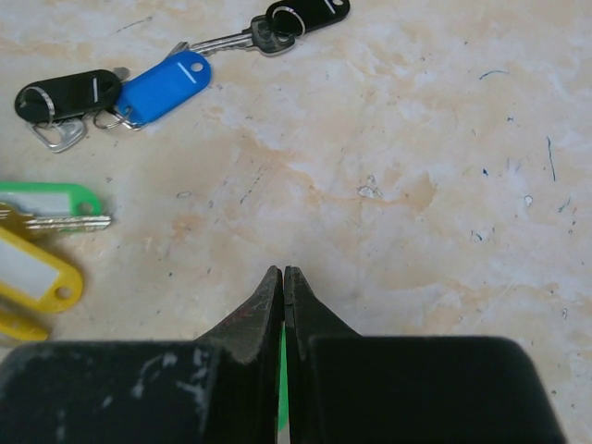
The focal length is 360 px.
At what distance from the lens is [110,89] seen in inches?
6.59

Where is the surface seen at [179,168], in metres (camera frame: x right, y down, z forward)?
(-0.054, -0.026, 0.170)

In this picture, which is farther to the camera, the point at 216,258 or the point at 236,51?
the point at 236,51

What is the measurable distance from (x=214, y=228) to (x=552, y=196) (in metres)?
0.17

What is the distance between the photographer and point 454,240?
17.5cm

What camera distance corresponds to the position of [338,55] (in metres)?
0.19

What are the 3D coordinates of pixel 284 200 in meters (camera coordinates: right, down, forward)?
(-0.005, -0.012, 0.171)

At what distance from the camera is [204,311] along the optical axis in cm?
15.7

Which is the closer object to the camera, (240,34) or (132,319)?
(132,319)

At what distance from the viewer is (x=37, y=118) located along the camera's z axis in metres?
0.16

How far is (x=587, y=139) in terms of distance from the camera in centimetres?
19.4

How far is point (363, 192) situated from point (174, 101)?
10.1 cm

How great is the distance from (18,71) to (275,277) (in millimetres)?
162

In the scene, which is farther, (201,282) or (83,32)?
(83,32)

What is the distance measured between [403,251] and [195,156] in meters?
0.11

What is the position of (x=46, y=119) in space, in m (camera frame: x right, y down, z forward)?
(-0.113, -0.048, 0.162)

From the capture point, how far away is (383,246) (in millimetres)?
171

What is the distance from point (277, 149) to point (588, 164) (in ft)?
0.54

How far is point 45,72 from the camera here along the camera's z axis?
174 mm

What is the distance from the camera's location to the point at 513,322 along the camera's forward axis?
169 mm

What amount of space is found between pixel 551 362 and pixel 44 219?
0.774ft
